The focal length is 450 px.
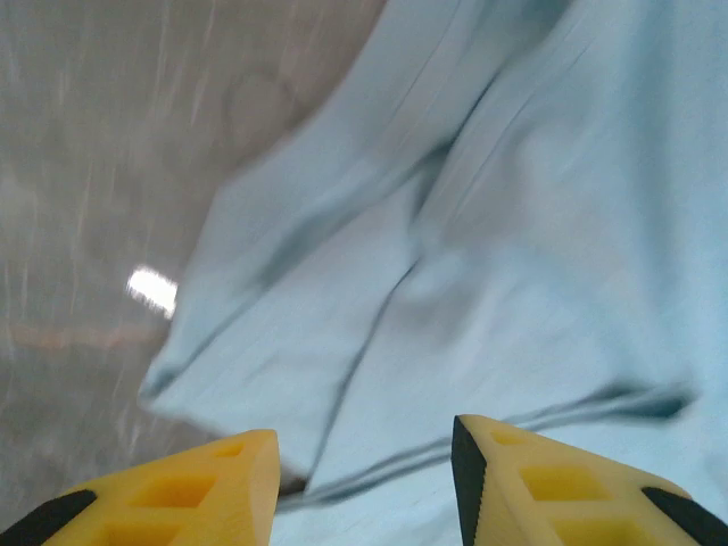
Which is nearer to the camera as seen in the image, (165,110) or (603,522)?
(603,522)

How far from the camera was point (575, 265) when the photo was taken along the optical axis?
0.518ft

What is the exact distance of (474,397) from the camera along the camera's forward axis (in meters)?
0.170

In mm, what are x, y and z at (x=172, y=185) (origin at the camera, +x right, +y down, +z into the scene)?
(-60, -28, 144)

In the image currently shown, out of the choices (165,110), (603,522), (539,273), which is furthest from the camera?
(539,273)

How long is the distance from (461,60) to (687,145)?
82 millimetres

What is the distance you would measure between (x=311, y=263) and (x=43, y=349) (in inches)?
3.95

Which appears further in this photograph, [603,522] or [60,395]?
[60,395]

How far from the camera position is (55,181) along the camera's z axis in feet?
0.464

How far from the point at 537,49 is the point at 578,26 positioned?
1.4 cm

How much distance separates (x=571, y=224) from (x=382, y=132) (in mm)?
72

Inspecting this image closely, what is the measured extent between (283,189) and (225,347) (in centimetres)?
6.0

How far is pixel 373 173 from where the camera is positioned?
5.74 inches

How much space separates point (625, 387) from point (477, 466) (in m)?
0.132

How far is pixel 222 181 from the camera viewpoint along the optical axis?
14.4 cm

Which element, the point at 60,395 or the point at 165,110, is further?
the point at 60,395

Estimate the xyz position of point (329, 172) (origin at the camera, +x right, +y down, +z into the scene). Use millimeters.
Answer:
(-9, -33, 145)

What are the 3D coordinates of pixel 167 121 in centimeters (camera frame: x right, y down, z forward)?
(-5.9, -4.8, 13.8)

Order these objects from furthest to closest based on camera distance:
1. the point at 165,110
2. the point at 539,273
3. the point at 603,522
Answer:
the point at 539,273, the point at 165,110, the point at 603,522

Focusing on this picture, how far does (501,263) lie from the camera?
15.6 cm

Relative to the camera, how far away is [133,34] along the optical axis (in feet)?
0.430

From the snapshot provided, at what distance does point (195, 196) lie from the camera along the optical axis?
0.476ft

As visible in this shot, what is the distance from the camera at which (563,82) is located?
140mm
